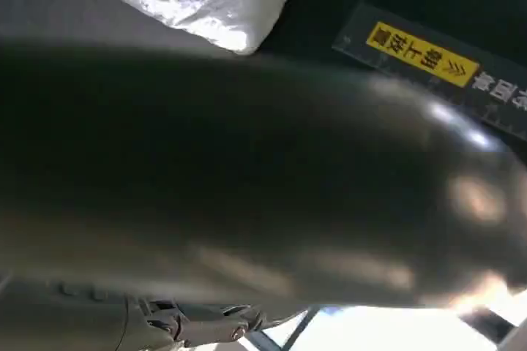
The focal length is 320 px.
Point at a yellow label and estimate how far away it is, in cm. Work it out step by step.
Location: (430, 58)
Endpoints: (371, 32), (472, 76)
Size in the image = √((472 - 371)² + (76 - 32)²) = 110 px
Actual size ≈ 9.6 cm
Distance = focal length × actual size / size in the image = 320 × 9.6 / 110 = 27.9 cm
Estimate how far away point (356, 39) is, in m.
0.31
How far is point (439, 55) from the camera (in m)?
0.28
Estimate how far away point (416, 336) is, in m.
2.56
